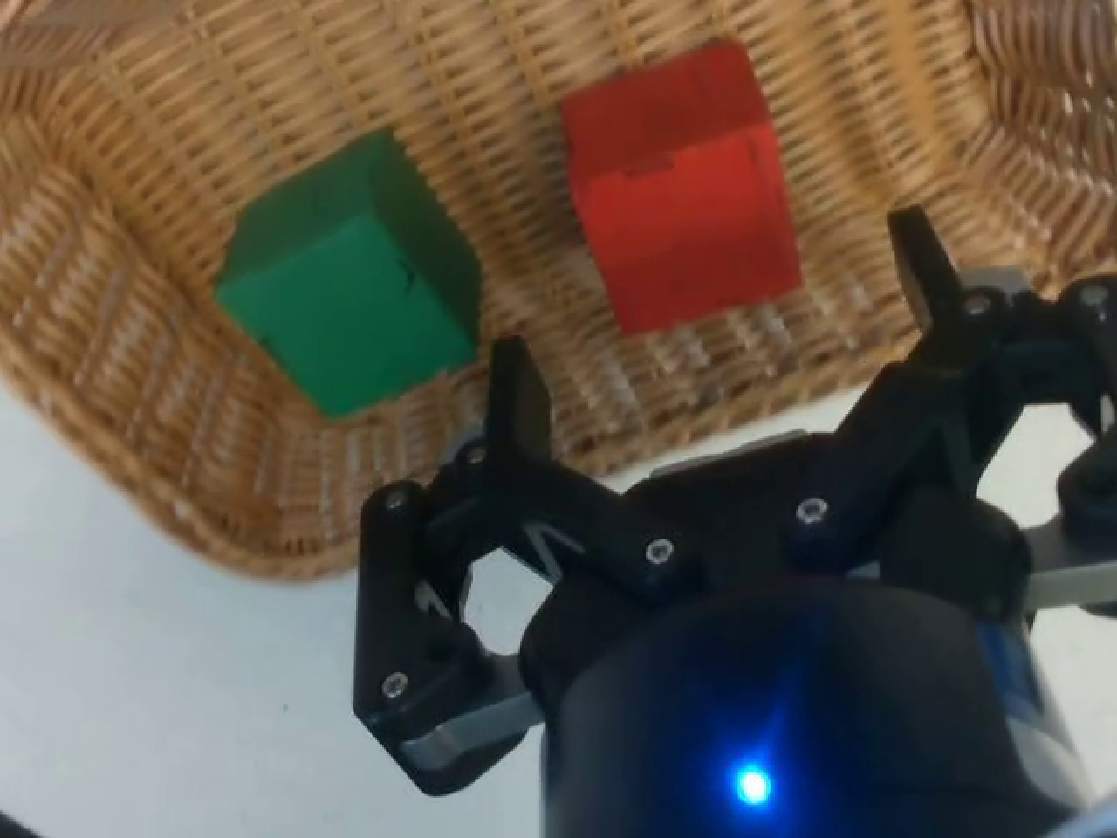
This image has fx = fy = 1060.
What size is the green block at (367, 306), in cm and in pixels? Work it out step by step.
Physical size ≈ 6.9 cm
Edges: (282, 183), (420, 383)
Size in pixels = √((420 − 282)² + (383 − 183)²) = 243 px
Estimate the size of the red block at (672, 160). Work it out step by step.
Physical size ≈ 6.8 cm
Edges: (647, 68), (714, 313)
Size in pixels = √((714 − 647)² + (313 − 68)²) = 254 px
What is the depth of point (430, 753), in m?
0.152
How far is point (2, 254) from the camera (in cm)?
27.8
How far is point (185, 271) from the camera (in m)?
0.325
